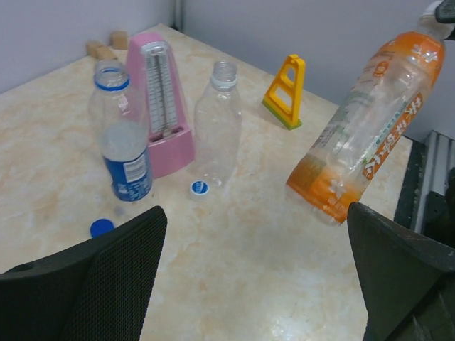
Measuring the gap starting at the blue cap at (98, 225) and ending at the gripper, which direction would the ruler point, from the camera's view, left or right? right
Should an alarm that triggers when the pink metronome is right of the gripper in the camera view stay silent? yes
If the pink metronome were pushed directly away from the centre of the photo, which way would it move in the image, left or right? left
